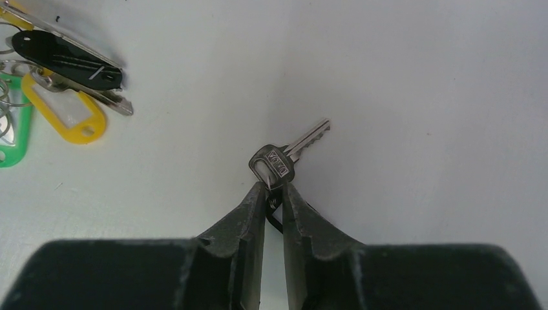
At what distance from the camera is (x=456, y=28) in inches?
6.79

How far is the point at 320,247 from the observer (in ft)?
0.225

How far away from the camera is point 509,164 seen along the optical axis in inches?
6.60

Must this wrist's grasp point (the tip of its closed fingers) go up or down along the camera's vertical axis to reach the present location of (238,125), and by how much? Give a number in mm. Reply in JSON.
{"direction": "up", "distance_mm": 34}

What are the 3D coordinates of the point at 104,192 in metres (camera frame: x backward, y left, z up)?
(-0.148, 0.093, -0.020)

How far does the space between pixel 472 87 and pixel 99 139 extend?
221mm

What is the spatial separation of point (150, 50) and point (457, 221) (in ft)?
0.666

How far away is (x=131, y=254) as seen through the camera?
3.3cm

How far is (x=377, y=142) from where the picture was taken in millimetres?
162

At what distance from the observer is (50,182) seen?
0.146m

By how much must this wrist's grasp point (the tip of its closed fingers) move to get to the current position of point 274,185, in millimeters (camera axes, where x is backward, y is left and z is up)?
(-2, -1, 1)

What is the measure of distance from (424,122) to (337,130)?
0.054 m

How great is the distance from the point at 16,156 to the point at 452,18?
0.864ft

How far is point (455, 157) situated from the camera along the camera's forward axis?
165 millimetres

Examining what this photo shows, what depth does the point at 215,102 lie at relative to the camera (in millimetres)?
157

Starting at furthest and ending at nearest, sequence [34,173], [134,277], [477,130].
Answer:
1. [477,130]
2. [34,173]
3. [134,277]

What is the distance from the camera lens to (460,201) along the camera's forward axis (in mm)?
163

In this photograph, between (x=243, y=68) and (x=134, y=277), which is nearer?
(x=134, y=277)

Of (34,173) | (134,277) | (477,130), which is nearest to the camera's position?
(134,277)

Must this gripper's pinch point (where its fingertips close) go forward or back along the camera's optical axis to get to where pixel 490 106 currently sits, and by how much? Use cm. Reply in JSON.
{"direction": "forward", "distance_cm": 2.0}

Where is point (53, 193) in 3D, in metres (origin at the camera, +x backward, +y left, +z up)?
(-0.146, 0.119, -0.020)

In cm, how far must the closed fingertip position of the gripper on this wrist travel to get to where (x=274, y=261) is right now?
4.1

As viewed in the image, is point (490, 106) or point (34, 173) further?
point (490, 106)

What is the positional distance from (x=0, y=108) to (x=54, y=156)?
0.033 metres

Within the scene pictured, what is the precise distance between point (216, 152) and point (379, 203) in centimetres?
9.7

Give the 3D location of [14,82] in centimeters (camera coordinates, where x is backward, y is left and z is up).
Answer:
(-14.1, 13.4, 3.7)
